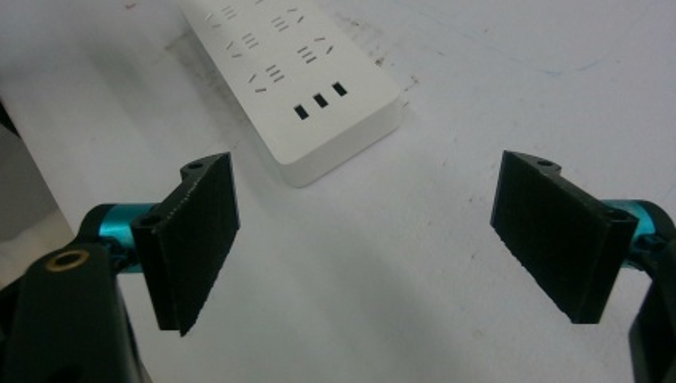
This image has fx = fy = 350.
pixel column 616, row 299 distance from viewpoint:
16.5 centimeters
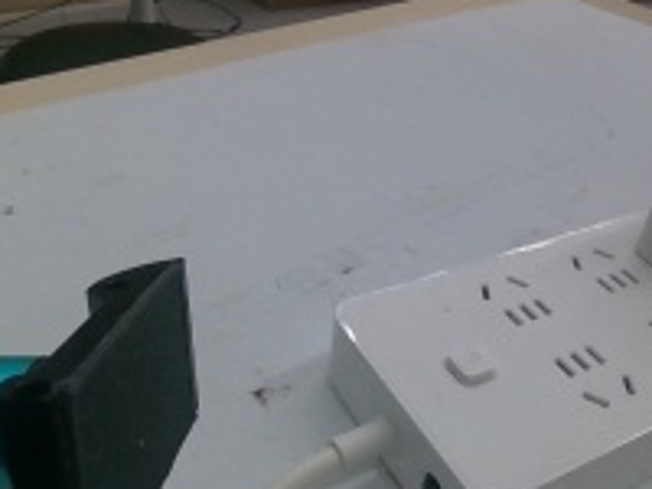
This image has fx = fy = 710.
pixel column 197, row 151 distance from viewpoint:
36.9 centimeters
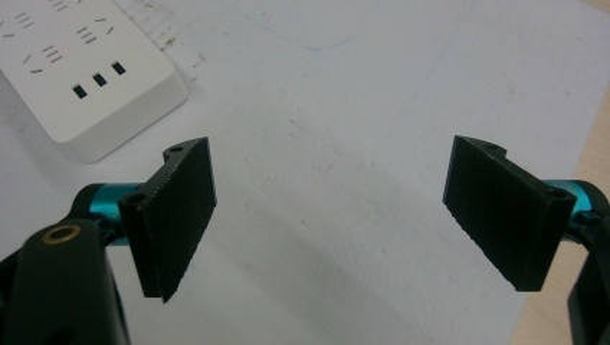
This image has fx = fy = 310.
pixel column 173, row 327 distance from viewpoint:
17.3 centimeters
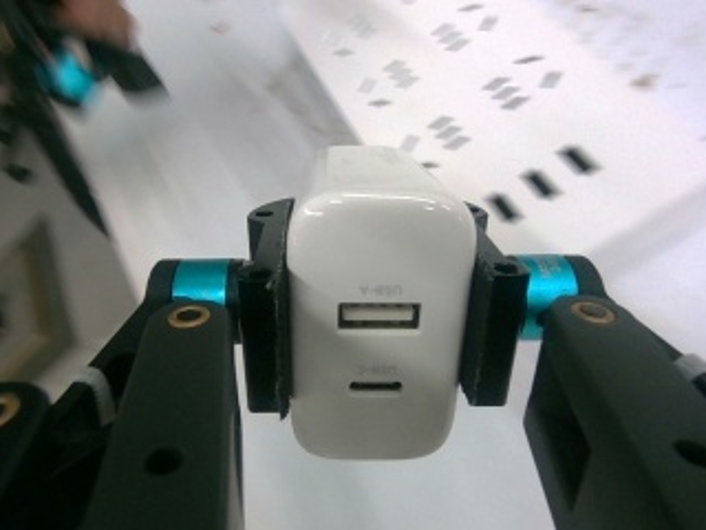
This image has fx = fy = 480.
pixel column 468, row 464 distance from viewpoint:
17.0 centimeters
